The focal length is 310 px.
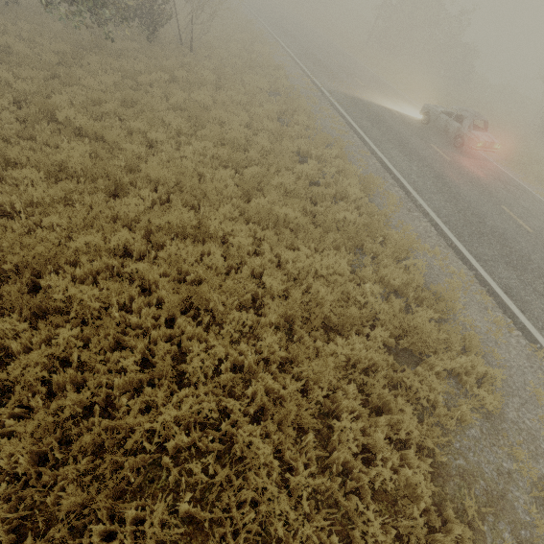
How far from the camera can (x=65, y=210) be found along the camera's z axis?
20.3 feet

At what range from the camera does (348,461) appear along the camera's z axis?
13.8ft

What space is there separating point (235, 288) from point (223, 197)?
10.4 ft

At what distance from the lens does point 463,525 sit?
388 cm

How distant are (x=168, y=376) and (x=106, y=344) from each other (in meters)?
1.09

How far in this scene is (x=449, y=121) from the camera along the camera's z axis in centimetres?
1538

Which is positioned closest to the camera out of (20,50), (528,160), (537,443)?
(537,443)

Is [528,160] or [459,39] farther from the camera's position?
[459,39]

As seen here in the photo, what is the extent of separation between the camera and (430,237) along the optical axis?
9.10 m

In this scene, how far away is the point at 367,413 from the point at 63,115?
10204 mm

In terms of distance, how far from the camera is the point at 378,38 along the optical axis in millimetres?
33806

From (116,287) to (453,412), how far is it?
5.95 meters

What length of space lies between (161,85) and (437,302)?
1225 centimetres

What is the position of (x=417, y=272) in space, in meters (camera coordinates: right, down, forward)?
(3.25, 0.03, 6.82)

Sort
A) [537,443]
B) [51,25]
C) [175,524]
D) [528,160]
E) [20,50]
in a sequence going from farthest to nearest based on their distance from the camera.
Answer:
[528,160], [51,25], [20,50], [537,443], [175,524]

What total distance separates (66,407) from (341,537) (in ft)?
12.6

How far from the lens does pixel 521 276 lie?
830cm

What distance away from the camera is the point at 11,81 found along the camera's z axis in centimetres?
904

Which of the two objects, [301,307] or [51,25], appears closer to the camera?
[301,307]

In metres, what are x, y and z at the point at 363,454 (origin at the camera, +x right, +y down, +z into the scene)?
(1.37, 2.75, 4.54)

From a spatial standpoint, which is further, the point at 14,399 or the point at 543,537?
the point at 543,537

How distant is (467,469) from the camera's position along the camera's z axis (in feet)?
15.0
